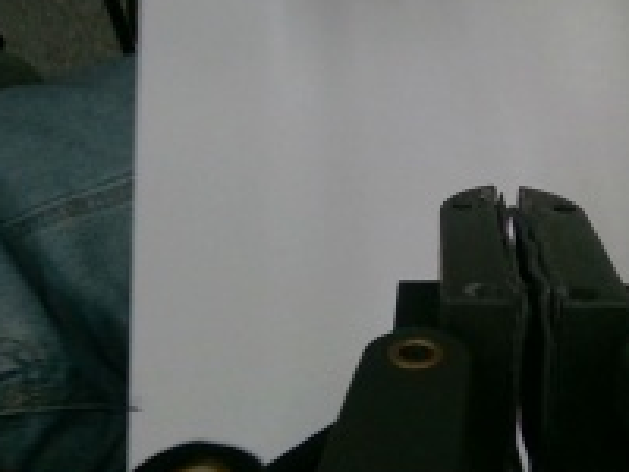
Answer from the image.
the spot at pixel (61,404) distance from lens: 0.311m
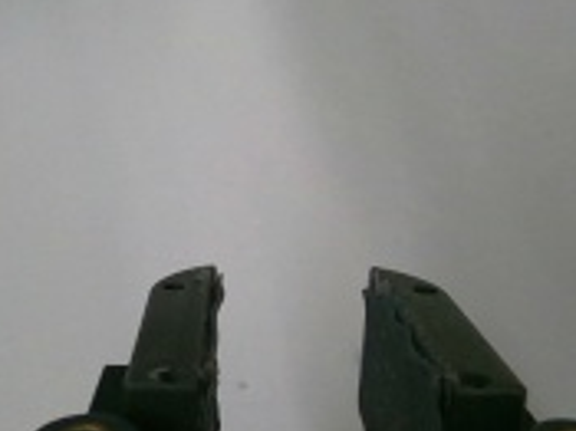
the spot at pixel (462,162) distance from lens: 0.173m
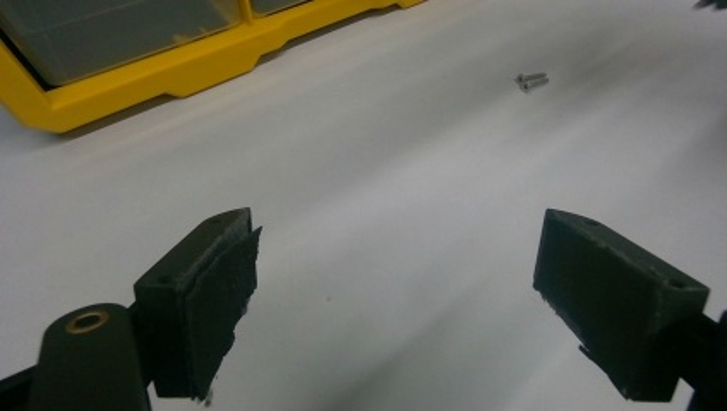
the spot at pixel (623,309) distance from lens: 0.071m
